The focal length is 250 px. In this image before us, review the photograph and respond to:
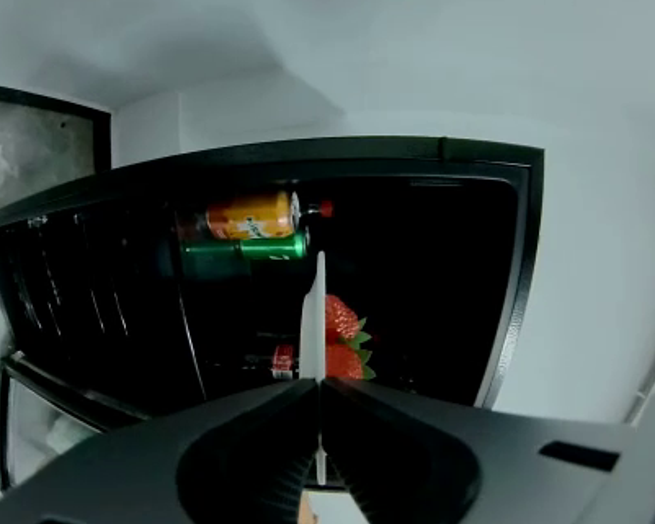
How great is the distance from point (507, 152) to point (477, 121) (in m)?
0.462

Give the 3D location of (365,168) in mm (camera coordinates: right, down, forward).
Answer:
(31, -76, 193)

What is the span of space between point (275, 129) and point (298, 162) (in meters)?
0.431

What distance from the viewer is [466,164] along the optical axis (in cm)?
18.5

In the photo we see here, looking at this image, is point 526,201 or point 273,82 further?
point 273,82

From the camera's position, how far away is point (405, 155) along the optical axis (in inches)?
7.40

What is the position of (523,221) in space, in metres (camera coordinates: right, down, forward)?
(0.180, -0.036, 0.193)

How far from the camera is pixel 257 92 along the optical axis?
1.689 feet

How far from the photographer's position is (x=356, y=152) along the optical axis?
191mm

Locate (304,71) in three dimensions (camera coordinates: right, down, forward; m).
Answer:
(-0.048, -0.451, 0.488)

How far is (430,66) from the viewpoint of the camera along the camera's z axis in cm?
44.4

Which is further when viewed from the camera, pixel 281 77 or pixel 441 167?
pixel 281 77

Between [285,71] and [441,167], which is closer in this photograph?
[441,167]

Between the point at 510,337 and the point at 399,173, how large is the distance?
202mm

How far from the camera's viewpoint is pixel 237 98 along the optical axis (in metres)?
0.522

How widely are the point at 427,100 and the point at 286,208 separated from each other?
1.544ft

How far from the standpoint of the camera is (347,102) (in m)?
0.510

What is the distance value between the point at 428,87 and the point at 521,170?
44.6 centimetres

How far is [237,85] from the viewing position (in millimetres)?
511

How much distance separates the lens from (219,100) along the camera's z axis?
1.725ft

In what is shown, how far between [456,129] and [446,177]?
0.461m
